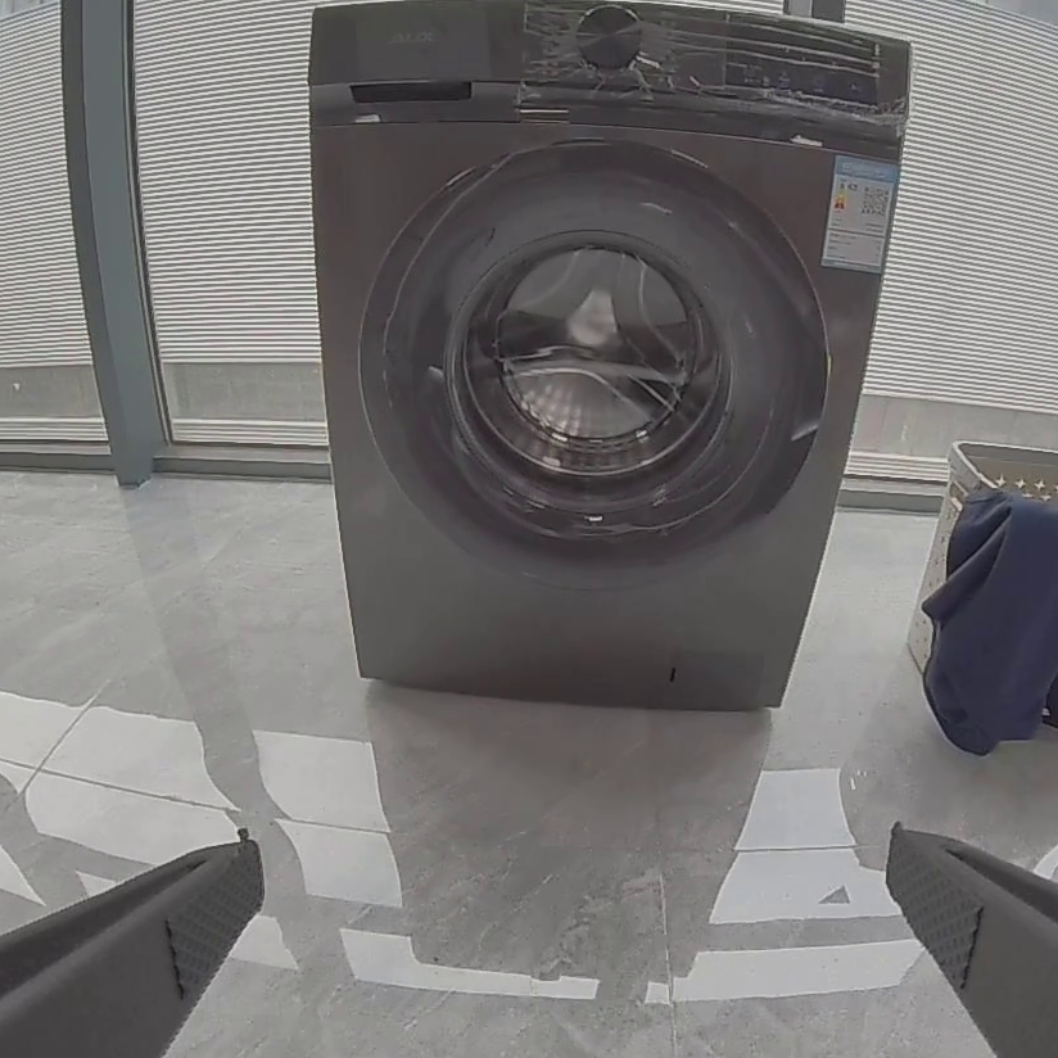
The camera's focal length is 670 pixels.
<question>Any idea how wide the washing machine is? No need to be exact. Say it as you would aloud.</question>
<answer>Fifty-eight centimetres.</answer>
